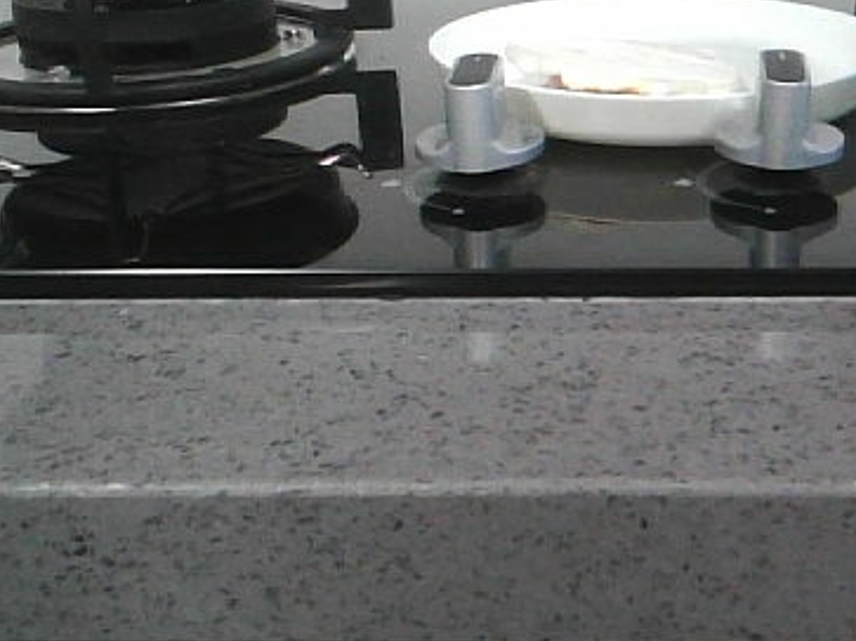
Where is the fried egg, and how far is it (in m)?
(564, 64), 0.391 m
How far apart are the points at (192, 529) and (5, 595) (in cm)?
4.5
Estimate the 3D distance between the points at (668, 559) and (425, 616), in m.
0.053
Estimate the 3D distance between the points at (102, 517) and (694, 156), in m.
0.228
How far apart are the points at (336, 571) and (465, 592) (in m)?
0.027
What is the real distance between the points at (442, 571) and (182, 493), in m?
0.054
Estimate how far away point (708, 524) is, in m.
0.234
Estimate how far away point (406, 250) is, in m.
0.868
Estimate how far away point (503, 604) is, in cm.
24.2
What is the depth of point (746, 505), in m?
0.232
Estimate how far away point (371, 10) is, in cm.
53.4
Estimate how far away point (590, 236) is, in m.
0.864
